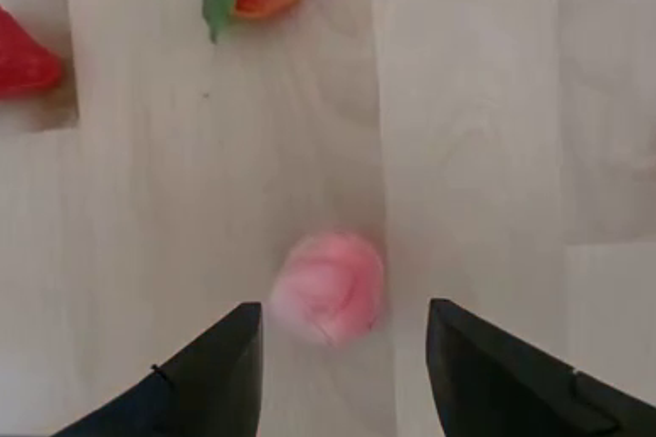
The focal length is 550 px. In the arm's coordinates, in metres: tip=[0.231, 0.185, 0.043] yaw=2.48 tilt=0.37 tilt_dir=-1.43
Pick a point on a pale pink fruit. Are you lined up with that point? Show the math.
Pale pink fruit: at (328, 288)
Going straight down, the gripper lands at: (367, 289)
Gap right in the picture ≈ -0.009 m
Gap up in the picture ≈ 0.000 m
Picture right, in the arm's axes = (cos(yaw), sin(yaw)) = (cos(2.48), sin(2.48)) = (-0.789, 0.614)
Picture up, in the arm's axes = (-sin(yaw), cos(yaw)) = (-0.614, -0.789)
Move = gap right × picture right + gap up × picture up = -0.009 × (-0.789, 0.614) + 0.000 × (-0.614, -0.789) = (0.007, -0.006) m
New position = tip + move = (0.231, 0.185) + (0.007, -0.006) = (0.238, 0.179) m
Length of the move = √(0.007² + (-0.006)²) = 0.009 m
Lined up (within 0.02 m)? 0.009 < 0.02, so yes
